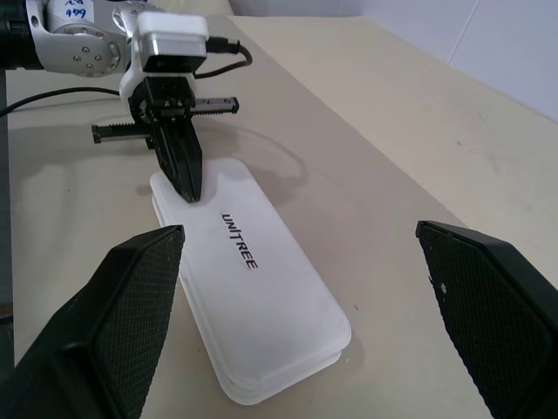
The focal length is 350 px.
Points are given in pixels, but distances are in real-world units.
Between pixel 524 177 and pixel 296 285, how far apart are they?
1.250ft

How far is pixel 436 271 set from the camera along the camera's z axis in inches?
3.60

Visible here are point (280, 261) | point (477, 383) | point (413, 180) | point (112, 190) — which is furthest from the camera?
point (413, 180)

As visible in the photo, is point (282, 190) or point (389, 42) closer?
point (282, 190)

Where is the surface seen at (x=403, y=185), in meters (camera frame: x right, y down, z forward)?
(0.148, -0.027, 0.395)

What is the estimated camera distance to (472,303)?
0.075 m

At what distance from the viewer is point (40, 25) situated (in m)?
0.265

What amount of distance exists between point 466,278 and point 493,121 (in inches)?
23.07

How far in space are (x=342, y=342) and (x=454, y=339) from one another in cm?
15.0

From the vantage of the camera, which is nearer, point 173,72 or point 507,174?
point 173,72

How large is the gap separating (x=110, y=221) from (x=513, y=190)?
17.83 inches

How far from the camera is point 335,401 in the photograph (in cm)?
21.6

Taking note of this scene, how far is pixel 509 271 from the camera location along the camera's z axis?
66mm

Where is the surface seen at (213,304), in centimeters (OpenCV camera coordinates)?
(-4.0, 6.2, 22.6)

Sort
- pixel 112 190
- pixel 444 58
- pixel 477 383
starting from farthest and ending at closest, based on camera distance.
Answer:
pixel 444 58, pixel 112 190, pixel 477 383

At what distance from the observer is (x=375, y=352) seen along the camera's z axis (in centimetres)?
24.4

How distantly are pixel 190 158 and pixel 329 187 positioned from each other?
0.497 feet

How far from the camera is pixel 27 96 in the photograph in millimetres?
393

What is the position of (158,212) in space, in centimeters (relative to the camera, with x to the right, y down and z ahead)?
(-9.7, 0.3, 28.7)

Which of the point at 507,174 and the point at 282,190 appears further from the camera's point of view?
the point at 507,174

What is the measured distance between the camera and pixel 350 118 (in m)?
0.490

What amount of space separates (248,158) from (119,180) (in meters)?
0.134

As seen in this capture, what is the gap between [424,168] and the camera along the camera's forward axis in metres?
0.427
